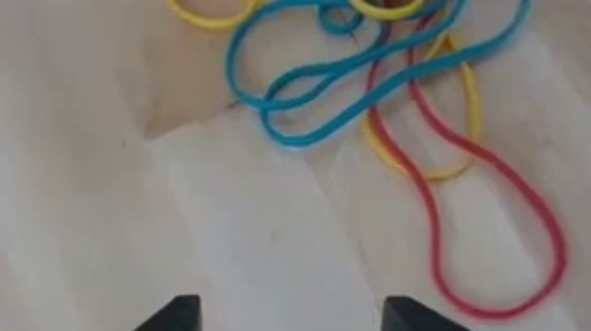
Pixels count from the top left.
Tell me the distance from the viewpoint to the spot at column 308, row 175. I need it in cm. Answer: It's roughly 20.5 centimetres from the lens.
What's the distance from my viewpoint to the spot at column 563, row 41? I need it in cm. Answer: It's 22.8 centimetres away.
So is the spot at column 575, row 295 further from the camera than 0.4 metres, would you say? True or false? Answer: False
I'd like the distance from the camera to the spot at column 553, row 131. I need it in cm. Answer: 21.4 centimetres from the camera.
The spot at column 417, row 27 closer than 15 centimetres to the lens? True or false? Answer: False
